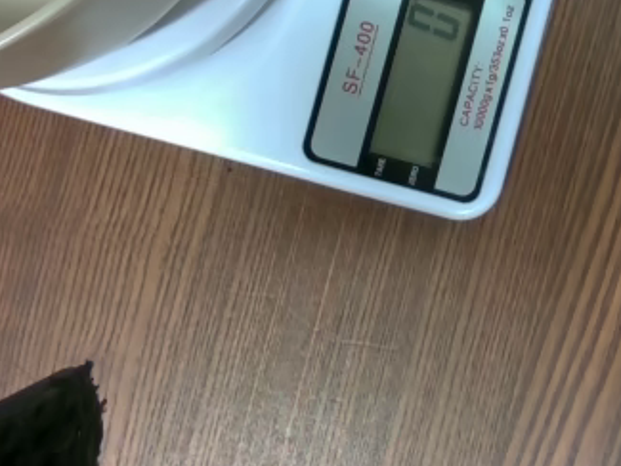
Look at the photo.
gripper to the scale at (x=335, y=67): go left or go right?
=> left
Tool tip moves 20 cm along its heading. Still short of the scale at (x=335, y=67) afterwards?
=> no
